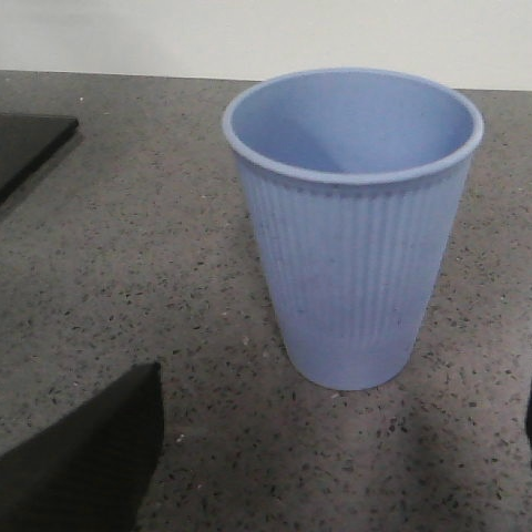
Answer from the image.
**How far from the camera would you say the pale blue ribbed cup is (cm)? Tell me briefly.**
Close to 22 cm.

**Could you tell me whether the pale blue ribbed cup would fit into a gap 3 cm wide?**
Nope.

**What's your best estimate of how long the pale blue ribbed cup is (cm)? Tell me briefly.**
I'd say 11 cm.

